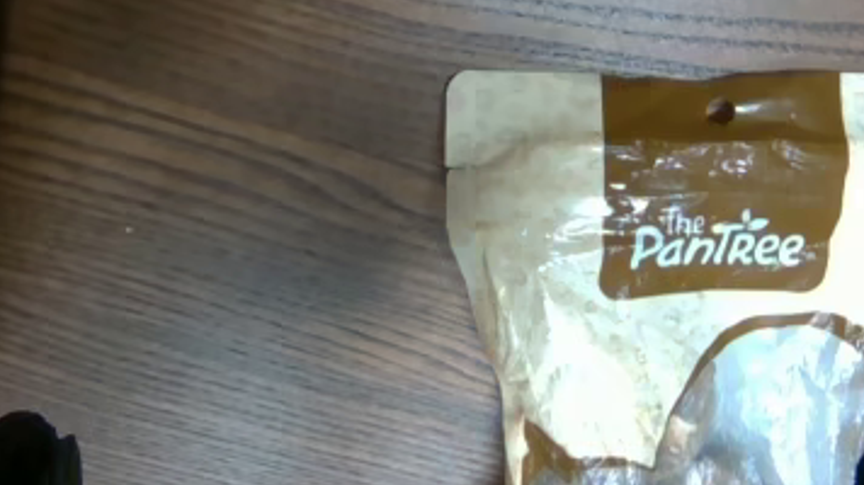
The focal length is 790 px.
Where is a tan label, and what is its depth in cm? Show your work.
Location: (724, 146)
Edges: (720, 80), (726, 286)
Size in the image = √((726 - 720)² + (286 - 80)²) = 206 px
Actual size ≈ 5.8 cm
Distance = focal length × actual size / size in the image = 790 × 5.8 / 206 = 22.2 cm
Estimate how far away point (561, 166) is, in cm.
21.4
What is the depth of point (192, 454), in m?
0.258
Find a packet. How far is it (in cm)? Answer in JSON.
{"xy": [709, 226], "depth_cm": 21.8}
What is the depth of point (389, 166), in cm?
23.2
